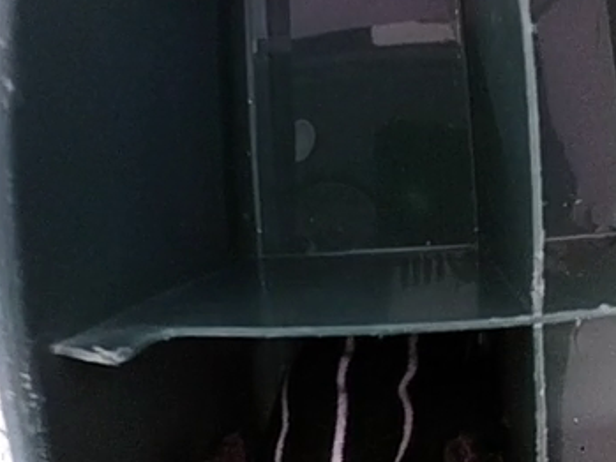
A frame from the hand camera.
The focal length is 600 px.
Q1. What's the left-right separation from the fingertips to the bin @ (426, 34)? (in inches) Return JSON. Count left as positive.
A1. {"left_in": -0.8}

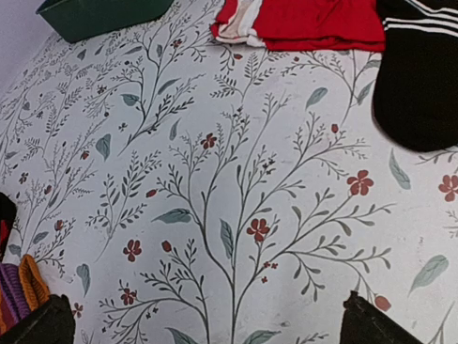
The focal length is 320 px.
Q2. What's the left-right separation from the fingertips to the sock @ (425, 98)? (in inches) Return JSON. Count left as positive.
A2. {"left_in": -6.2}

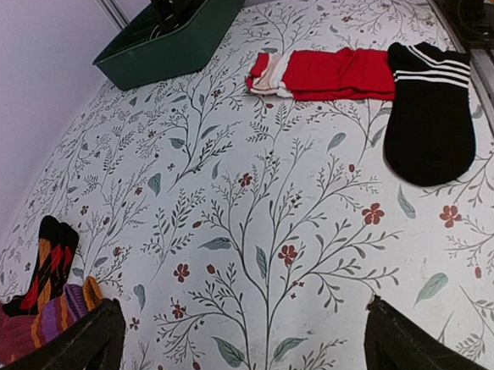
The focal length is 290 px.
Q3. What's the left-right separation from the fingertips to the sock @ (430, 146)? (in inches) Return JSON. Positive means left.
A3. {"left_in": -6.2}

